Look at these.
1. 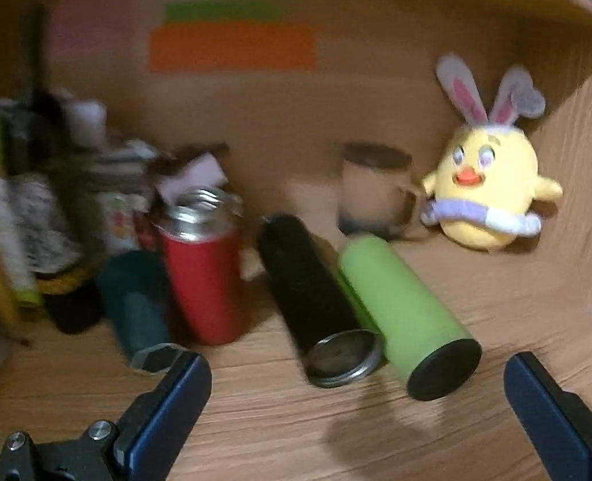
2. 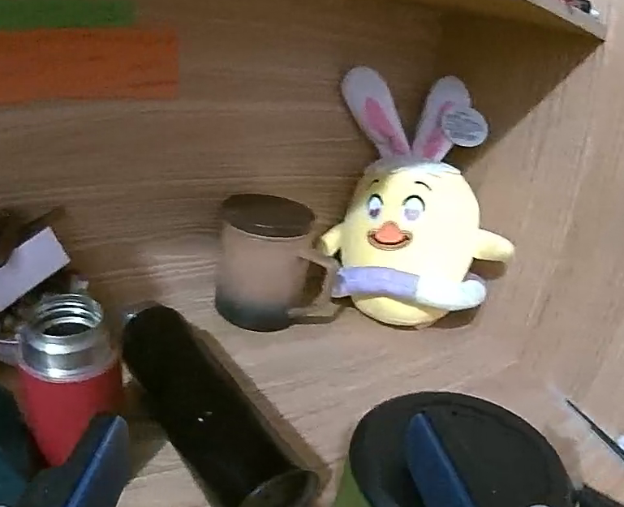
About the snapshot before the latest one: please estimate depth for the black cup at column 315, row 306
26.2 centimetres
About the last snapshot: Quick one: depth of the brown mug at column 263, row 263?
45.2 centimetres
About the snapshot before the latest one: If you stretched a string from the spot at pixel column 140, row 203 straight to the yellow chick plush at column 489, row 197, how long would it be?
40.6 centimetres
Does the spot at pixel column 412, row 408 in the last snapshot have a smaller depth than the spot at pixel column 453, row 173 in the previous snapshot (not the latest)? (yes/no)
yes
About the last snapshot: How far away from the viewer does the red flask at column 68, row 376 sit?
22.6 centimetres
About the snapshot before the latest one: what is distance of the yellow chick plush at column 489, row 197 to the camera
39.1 centimetres
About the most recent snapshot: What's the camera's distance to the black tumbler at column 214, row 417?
28.8 centimetres
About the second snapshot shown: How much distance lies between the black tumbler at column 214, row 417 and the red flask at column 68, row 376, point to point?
9.7 centimetres
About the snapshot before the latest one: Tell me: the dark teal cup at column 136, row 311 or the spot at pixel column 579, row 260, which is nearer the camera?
the dark teal cup at column 136, row 311
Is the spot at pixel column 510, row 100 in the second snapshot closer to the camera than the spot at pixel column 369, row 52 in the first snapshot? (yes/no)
no
